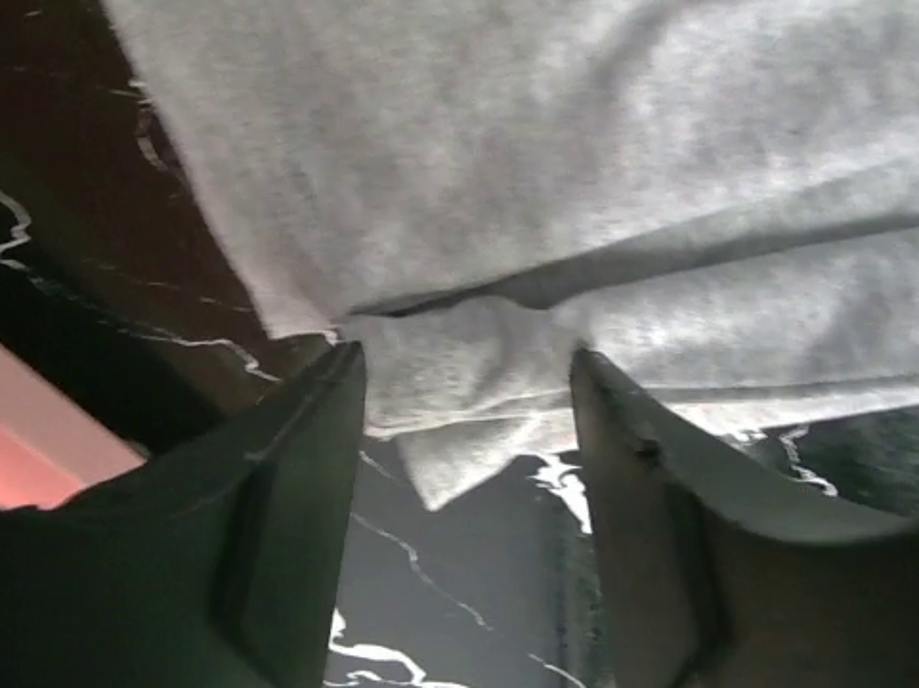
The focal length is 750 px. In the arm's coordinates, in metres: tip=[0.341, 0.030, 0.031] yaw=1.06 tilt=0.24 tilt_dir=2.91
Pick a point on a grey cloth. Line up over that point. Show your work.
Grey cloth: at (698, 88)
Where the gripper would land: (469, 356)
Gap right in the image ≈ 0.038 m
Gap up in the image ≈ 0.053 m
Image right, in the arm's axes = (cos(yaw), sin(yaw)) = (cos(1.06), sin(1.06)) = (0.489, 0.872)
Image up, in the arm's axes = (-sin(yaw), cos(yaw)) = (-0.872, 0.489)
Move = gap right × image right + gap up × image up = 0.038 × (0.489, 0.872) + 0.053 × (-0.872, 0.489) = (-0.028, 0.059) m
Target = tip + move = (0.341, 0.030) + (-0.028, 0.059) = (0.313, 0.089) m
Length of the move = √((-0.028)² + 0.059²) = 0.065 m
Lined up to begin with (within 0.02 m)? 0.065 ≥ 0.02, so no
